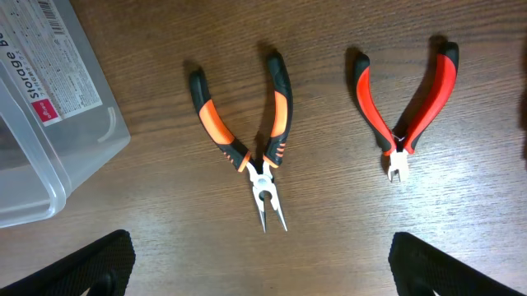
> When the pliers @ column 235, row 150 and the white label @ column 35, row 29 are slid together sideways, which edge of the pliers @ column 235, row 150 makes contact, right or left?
Left.
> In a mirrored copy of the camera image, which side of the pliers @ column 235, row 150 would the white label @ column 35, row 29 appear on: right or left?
Right.
